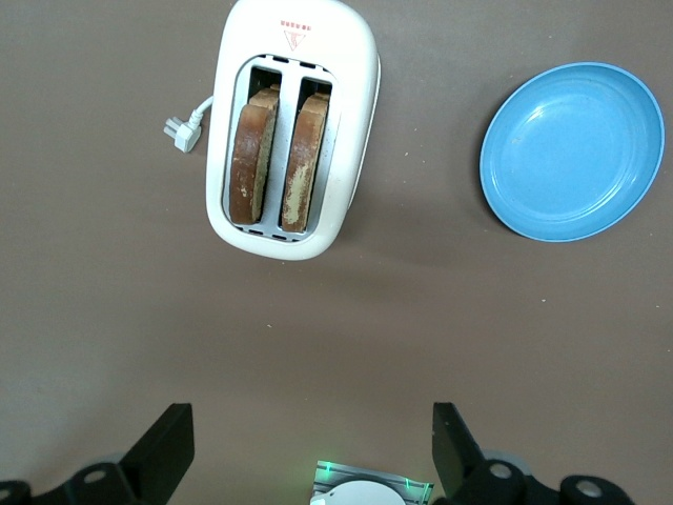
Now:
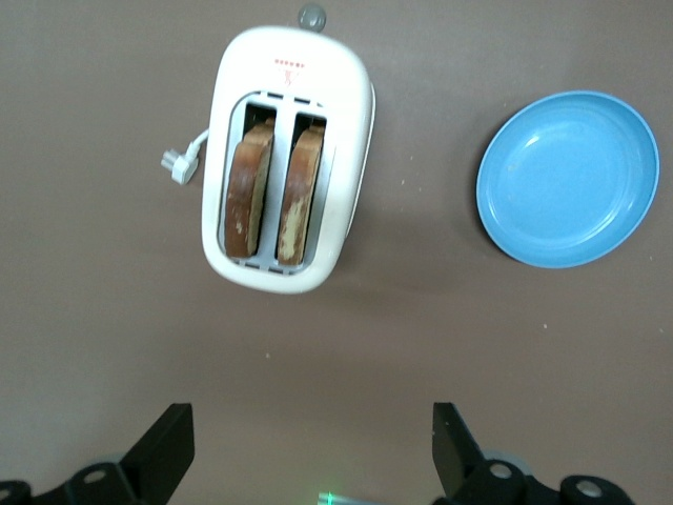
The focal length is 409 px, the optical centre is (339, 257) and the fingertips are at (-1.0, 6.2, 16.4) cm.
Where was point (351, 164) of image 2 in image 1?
[356, 131]
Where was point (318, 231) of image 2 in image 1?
[322, 198]
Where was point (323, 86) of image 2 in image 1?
[329, 51]
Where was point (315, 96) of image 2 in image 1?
[321, 60]
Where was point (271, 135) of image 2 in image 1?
[277, 99]
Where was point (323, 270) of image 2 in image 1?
[326, 237]
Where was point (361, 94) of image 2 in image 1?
[367, 58]
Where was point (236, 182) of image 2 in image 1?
[241, 145]
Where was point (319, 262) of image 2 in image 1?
[322, 229]
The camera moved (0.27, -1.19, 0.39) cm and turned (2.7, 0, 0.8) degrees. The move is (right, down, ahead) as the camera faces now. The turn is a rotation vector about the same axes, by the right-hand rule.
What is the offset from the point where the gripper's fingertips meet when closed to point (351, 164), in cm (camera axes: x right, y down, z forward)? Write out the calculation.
Same point in image 1: (356, 131)
Lens distortion: small, but the point shifts too little to triangulate reliably
Depth by eye ~ 33.8 cm
Right of the camera = (x - centre x) * depth / focal length = (351 - 339) * 33.8 / 409 = 1.0 cm
Down from the camera = (y - centre y) * depth / focal length = (164 - 257) * 33.8 / 409 = -7.7 cm
Offset = (right, down, depth) - fingertips = (1.0, -7.7, 33.8) - (-1.0, 6.2, 16.4) = (2.0, -13.9, 17.4) cm
Is that point where the fingertips would close? no
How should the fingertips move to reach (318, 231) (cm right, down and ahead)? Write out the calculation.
Same point in image 1: (322, 198)
Lens distortion: small, but the point shifts too little to triangulate reliably
Depth by eye ~ 35.7 cm
Right of the camera = (x - centre x) * depth / focal length = (318 - 339) * 35.7 / 409 = -1.8 cm
Down from the camera = (y - centre y) * depth / focal length = (231 - 257) * 35.7 / 409 = -2.3 cm
Offset = (right, down, depth) - fingertips = (-1.8, -2.3, 35.7) - (-1.0, 6.2, 16.4) = (-0.8, -8.5, 19.3) cm
Is that point where the fingertips would close? no
